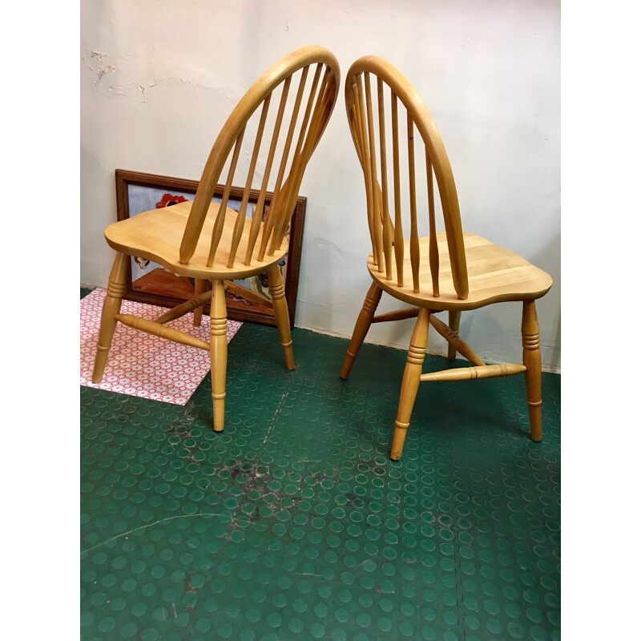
Euclidean distance the chair leg foot seen at 410,380 to the pink patterned mat seen at 144,353: 0.82 m.
length estimate for the wooden picture frame seen at 178,286: 0.63 m.
range the wooden picture frame seen at 178,286 to the wooden spindle seen at 385,180: 1.05 m.
